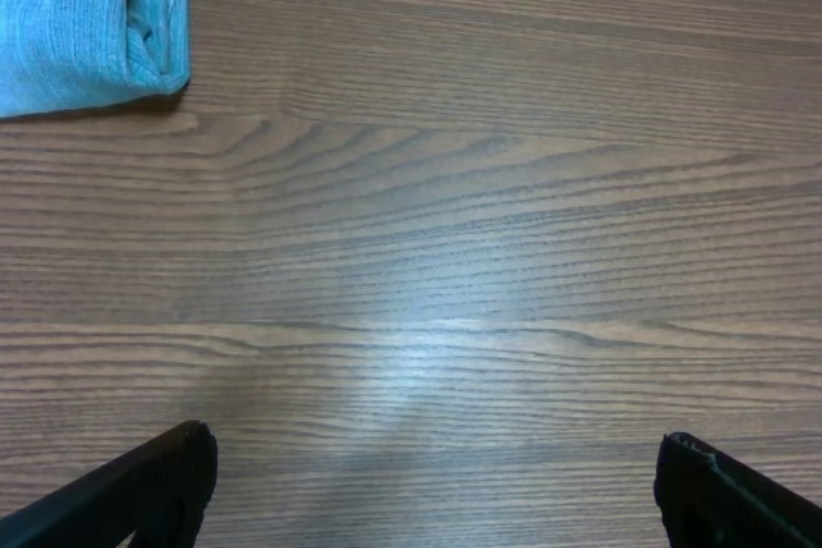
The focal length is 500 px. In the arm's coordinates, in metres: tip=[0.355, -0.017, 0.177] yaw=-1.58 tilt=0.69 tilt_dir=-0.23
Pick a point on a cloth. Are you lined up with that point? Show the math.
Cloth: pixel (50, 55)
Where the gripper would land if lowered vertically: (378, 405)
Offset right in the picture ≈ -0.163 m
Offset up in the picture ≈ 0.162 m
Picture right, in the arm's axes = (cos(yaw), sin(yaw)) = (cos(-1.58), sin(-1.58)) = (-0.009, -1.000)
Picture up, in the arm's axes = (-sin(yaw), cos(yaw)) = (1.000, -0.009)
Move = offset right × picture right + offset up × picture up = -0.163 × (-0.009, -1.000) + 0.162 × (1.000, -0.009) = (0.163, 0.162) m
Target = tip + move = (0.355, -0.017) + (0.163, 0.162) = (0.518, 0.145) m
Length of the move = √(0.163² + 0.162²) = 0.230 m
Lined up (within 0.02 m)? 0.230 ≥ 0.02, so no
